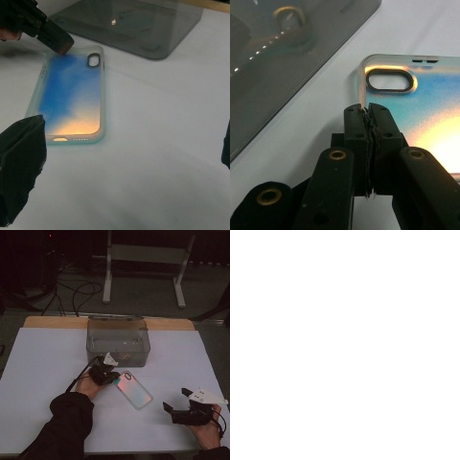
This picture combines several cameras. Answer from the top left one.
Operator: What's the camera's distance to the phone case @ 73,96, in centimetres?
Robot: Approximately 22.8 cm.
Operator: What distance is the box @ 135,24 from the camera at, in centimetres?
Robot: Estimated at 33.6 cm.
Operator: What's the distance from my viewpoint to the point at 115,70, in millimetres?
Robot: The camera is 257 mm from the point at 115,70.
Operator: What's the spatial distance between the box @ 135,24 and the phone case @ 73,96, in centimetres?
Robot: Around 18.4 cm, point to point.
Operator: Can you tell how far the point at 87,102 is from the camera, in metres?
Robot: Estimated at 0.222 m.
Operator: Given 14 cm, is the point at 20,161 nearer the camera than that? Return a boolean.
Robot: true
